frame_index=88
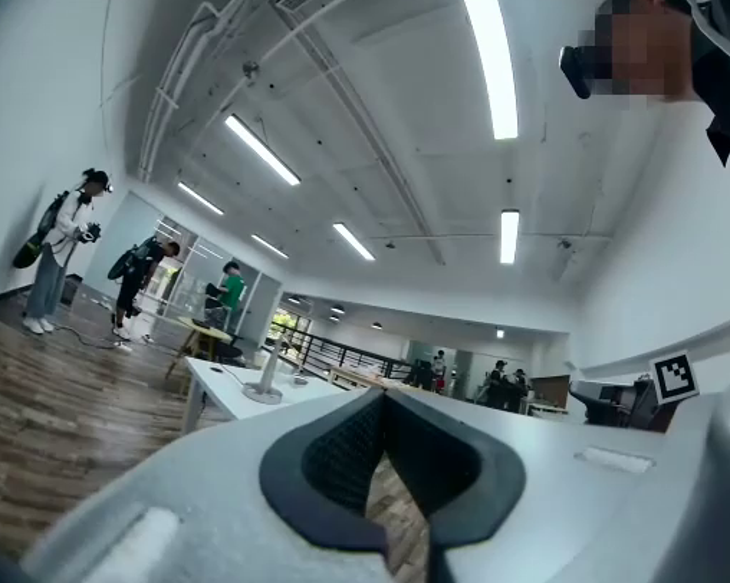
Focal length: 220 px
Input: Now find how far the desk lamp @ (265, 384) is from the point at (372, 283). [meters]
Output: 4.96
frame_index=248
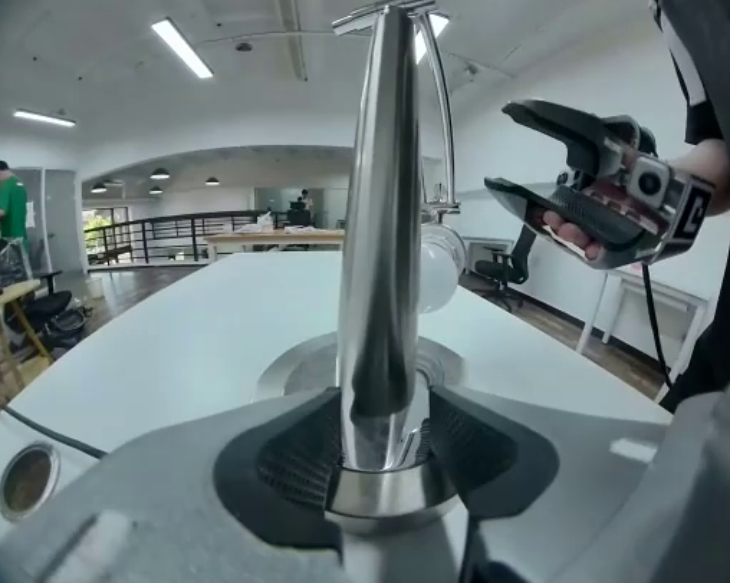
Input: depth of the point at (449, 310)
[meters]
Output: 0.33
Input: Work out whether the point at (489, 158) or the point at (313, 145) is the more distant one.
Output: point at (313, 145)
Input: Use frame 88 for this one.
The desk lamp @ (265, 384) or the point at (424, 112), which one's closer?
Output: desk lamp @ (265, 384)
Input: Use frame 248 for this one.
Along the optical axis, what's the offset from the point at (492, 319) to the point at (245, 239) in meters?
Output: 1.29
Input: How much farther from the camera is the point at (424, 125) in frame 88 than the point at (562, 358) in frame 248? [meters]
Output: 1.79
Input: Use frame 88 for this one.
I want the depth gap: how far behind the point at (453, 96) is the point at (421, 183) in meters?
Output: 1.27
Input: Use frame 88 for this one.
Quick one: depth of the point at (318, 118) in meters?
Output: 2.41
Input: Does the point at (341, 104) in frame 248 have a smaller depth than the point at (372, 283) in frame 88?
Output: yes
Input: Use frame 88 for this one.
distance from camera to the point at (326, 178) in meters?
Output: 3.56
